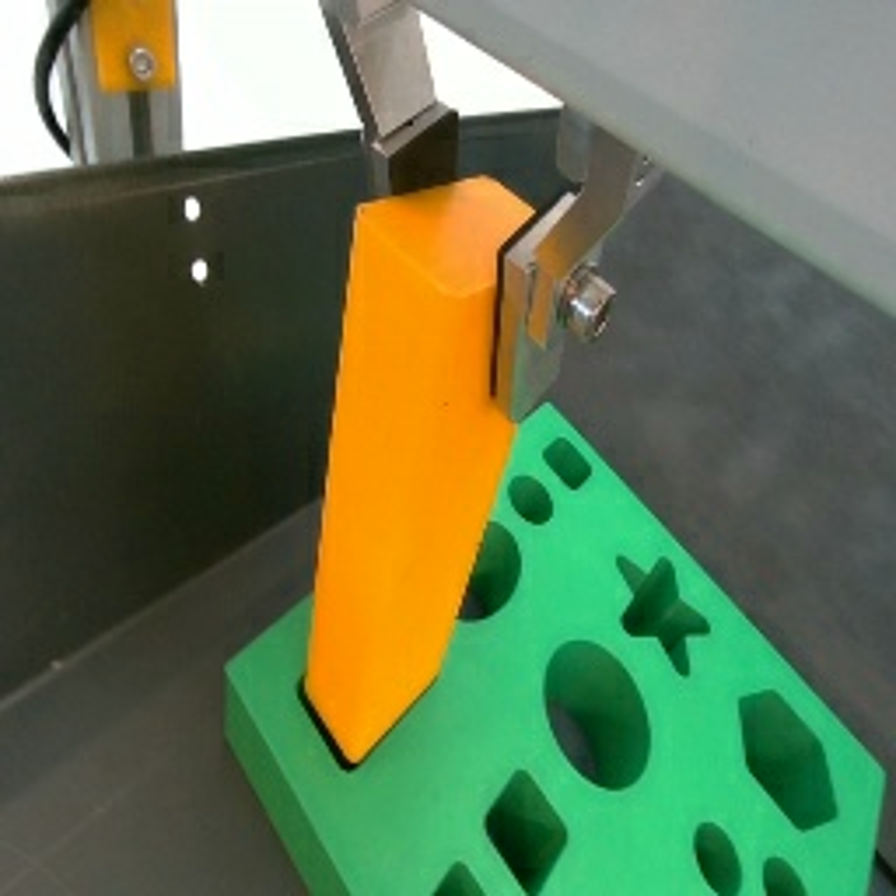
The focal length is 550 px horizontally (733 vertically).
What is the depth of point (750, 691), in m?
0.28
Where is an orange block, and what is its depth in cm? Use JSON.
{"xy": [418, 442], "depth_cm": 12.6}
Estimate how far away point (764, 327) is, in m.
0.35
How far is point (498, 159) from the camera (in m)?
0.33
